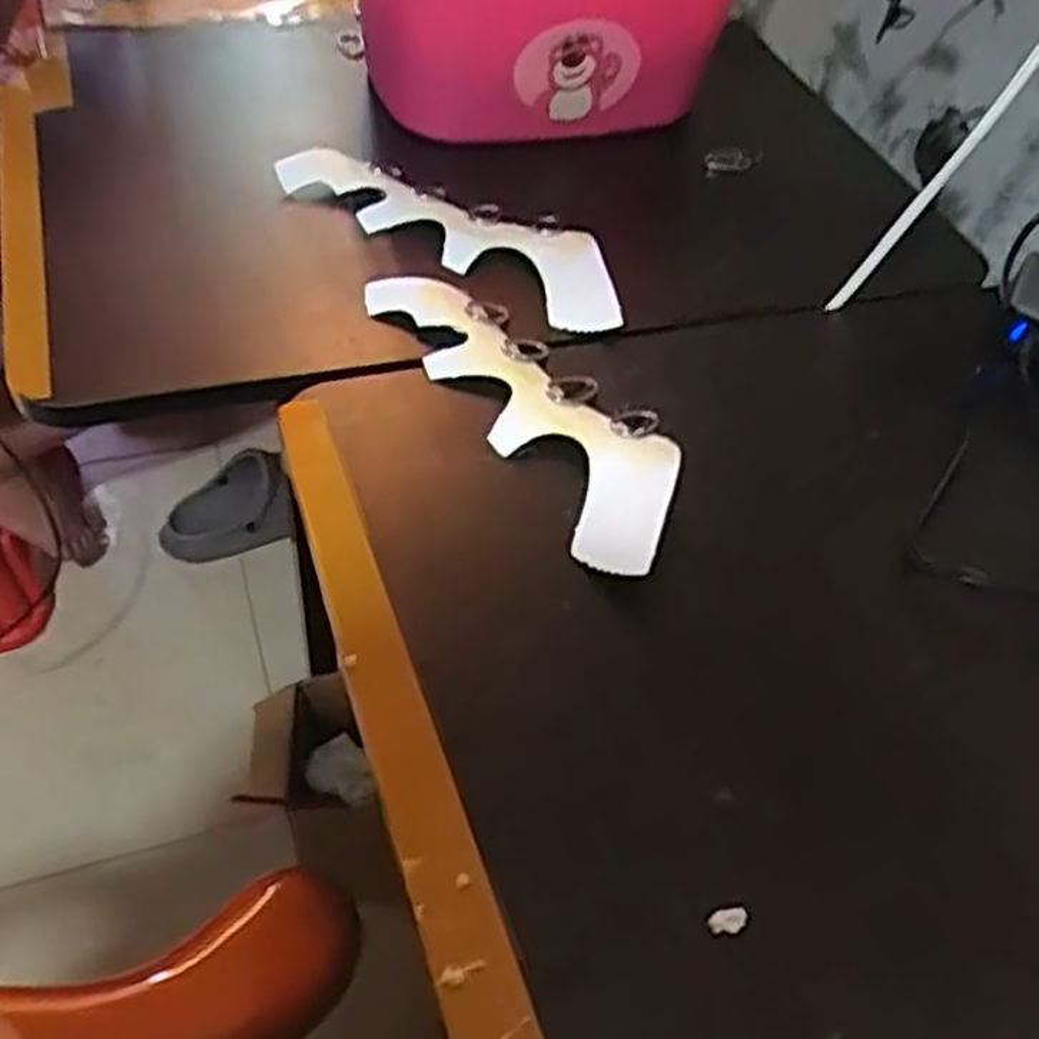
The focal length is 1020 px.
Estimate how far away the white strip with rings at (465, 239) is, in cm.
61.7
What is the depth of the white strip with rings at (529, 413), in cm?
52.0
